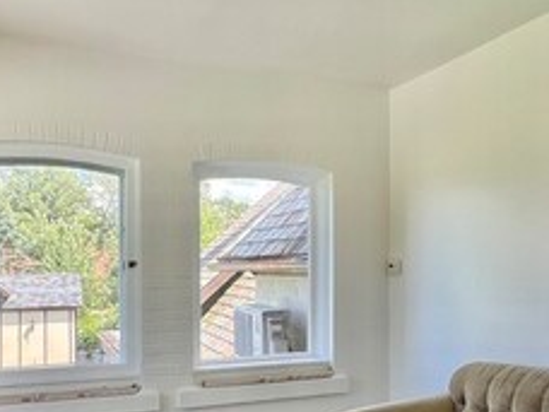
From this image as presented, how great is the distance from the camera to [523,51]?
128 inches

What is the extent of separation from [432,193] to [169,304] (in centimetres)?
172

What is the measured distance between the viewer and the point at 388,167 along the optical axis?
4.36 meters

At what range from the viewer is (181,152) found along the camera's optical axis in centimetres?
384

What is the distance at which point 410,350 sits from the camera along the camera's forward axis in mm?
4024

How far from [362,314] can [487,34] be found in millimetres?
1886

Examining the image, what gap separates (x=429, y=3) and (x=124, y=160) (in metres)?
1.86

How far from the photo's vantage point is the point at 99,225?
3700mm

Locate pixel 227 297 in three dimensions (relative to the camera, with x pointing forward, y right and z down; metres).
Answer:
(4.04, -0.29, 0.60)

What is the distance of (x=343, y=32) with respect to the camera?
3391 millimetres

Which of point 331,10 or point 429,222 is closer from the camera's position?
point 331,10

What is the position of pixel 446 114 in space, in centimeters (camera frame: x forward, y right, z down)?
(382, 104, -53)

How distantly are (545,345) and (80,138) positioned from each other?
2.67 m

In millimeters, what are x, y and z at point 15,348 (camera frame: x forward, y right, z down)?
(3474, -1388, 782)

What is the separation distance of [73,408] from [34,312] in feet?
1.85

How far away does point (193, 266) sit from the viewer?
379cm

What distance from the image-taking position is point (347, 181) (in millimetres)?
4246

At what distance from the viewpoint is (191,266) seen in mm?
3786

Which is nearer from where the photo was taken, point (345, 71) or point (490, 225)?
point (490, 225)

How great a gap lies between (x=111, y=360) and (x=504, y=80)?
8.73 ft
